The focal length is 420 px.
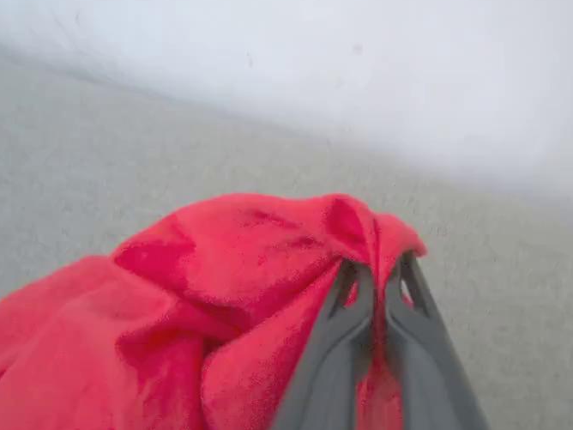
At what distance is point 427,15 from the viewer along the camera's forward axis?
1.180ft

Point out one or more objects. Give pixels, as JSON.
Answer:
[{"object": "red fabric", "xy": [175, 336]}]

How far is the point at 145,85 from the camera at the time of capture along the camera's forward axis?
596 millimetres

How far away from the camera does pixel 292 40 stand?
444 millimetres

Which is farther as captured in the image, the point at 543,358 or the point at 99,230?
the point at 99,230

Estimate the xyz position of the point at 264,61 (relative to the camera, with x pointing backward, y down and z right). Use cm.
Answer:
(-48.2, -17.1, -2.4)

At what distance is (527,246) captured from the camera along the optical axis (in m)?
0.33

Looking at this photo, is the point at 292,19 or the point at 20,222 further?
the point at 292,19

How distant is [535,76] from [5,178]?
1.529 ft

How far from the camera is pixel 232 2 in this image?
44.1 cm

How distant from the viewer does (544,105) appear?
372mm

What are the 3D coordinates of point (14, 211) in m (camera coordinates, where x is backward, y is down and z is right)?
(-0.364, -0.003, -0.202)

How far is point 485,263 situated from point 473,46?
20.1 centimetres

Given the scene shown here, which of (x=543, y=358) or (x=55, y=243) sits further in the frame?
(x=55, y=243)

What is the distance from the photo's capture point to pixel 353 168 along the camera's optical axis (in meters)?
0.40

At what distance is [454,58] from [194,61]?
304mm

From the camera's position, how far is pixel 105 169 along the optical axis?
397 mm

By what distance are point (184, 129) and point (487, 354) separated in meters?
0.34
